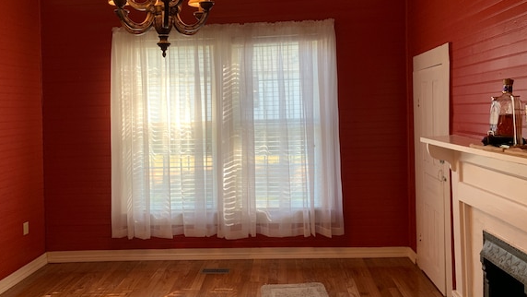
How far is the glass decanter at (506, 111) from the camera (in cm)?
219.9
